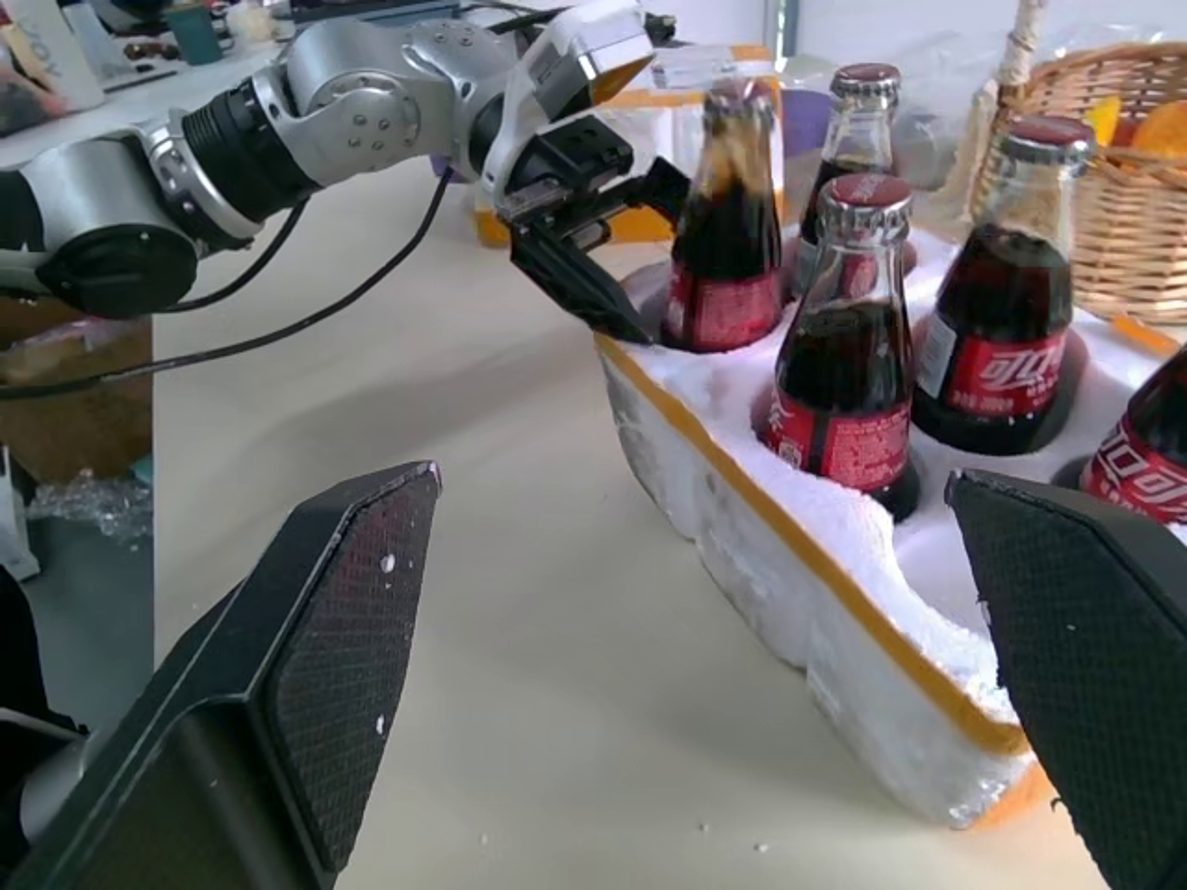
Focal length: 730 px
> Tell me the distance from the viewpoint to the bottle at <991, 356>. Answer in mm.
259 millimeters
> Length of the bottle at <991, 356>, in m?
0.116 meters
